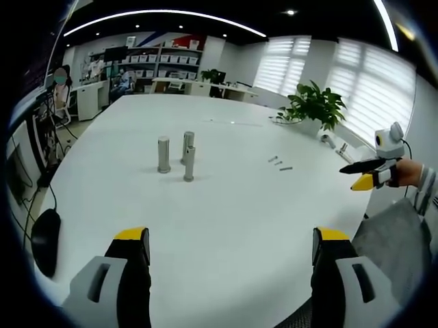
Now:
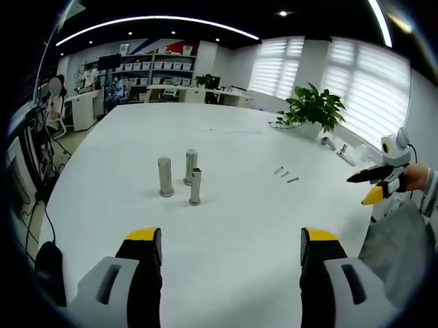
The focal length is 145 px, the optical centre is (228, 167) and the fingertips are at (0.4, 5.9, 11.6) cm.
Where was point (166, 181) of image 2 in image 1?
[164, 159]
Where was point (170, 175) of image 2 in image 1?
[168, 154]
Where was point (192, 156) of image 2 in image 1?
[189, 137]
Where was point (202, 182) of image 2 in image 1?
[197, 162]
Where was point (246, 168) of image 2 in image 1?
[242, 155]
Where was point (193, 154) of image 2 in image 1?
[190, 135]
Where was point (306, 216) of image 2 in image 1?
[298, 205]
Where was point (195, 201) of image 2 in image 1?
[189, 177]
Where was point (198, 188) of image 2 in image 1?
[192, 165]
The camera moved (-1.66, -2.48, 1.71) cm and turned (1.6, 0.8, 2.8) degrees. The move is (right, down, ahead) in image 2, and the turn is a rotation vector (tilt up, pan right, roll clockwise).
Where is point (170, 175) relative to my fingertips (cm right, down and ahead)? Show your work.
Match in image 1: (168, 154)
Lens distortion: too large to triangulate
Depth: about 21.4 cm
Right of the camera: about -9.1 cm
Down from the camera: about 1.4 cm
From the fingertips = (right, down, depth) - fingertips = (-9.1, 1.4, 21.4) - (0.4, 5.9, 11.6) = (-9.5, -4.5, 9.8) cm
Between the fingers? no
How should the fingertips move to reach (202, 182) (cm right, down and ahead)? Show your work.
Match in image 1: (197, 162)
Lens distortion: too large to triangulate
Depth: about 27.5 cm
Right of the camera: about -5.0 cm
Down from the camera: about 3.0 cm
From the fingertips = (right, down, depth) - fingertips = (-5.0, 3.0, 27.5) - (0.4, 5.9, 11.6) = (-5.4, -2.9, 15.9) cm
Between the fingers? no
